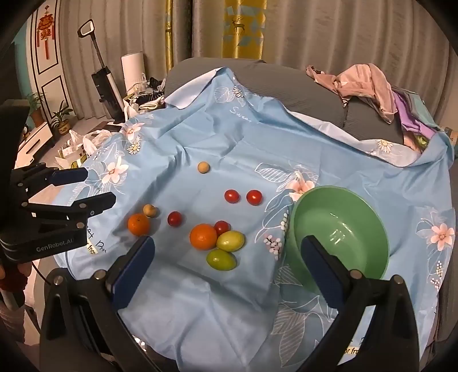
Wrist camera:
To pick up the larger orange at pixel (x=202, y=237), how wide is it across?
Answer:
4.6 cm
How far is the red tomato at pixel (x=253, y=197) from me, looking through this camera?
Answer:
34.6 cm
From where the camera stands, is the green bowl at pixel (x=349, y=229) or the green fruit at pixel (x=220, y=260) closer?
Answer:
the green fruit
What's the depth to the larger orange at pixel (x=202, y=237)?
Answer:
26.8 cm
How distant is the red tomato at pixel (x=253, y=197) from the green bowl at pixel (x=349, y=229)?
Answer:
21.9 cm
